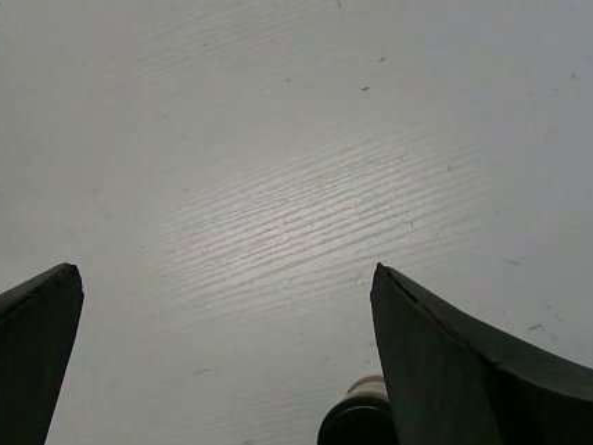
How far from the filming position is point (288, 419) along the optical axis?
33.0 cm

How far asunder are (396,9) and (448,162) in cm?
10.9

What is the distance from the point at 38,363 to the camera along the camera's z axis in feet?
0.379

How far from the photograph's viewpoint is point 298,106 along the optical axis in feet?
1.187

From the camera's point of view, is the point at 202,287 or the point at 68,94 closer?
the point at 202,287

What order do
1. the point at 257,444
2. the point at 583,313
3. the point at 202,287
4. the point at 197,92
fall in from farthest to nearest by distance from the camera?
the point at 197,92 → the point at 202,287 → the point at 257,444 → the point at 583,313

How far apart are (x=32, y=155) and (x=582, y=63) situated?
1.236 ft

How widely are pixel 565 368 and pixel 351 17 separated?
32.1cm

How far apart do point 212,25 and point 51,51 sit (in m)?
0.133

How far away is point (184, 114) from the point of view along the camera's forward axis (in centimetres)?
37.7

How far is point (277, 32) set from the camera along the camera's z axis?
37.4cm

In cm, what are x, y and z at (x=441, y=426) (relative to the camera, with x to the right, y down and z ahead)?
(2.6, 3.7, 10.0)

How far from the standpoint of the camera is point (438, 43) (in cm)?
35.1

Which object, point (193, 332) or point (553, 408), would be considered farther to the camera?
point (193, 332)

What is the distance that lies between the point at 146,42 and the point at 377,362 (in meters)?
0.276

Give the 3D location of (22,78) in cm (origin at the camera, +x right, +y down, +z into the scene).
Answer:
(-21.6, -11.4, 40.8)

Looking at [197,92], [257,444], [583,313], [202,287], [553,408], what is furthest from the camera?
[197,92]

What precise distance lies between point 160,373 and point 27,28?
0.958ft

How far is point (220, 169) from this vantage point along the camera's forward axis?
36.5cm

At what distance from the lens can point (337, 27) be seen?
0.366m

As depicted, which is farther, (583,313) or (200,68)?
(200,68)

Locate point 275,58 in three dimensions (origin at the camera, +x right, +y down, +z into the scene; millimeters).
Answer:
(-15, -112, 371)

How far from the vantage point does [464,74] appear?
0.345 metres
